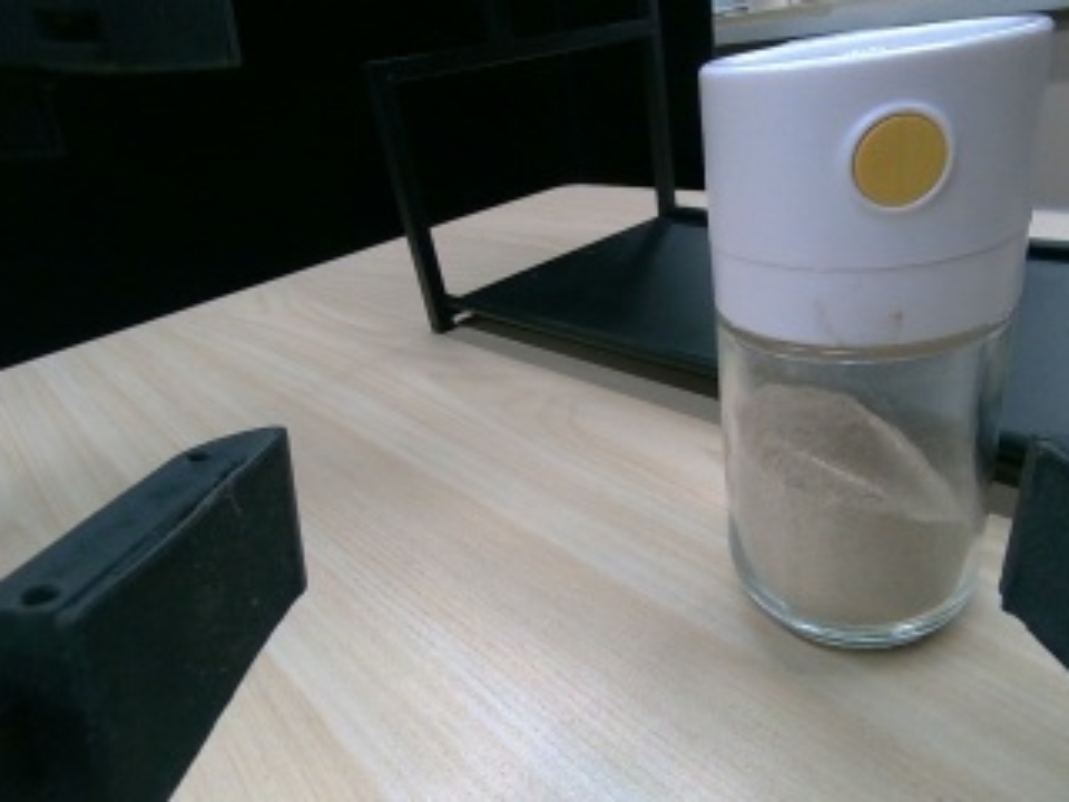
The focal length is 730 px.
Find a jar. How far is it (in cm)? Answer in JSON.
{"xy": [860, 335], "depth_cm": 12.6}
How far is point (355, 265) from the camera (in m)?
0.536
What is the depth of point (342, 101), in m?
0.706
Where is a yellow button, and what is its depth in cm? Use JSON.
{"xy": [903, 158], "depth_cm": 11.1}
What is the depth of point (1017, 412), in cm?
22.1
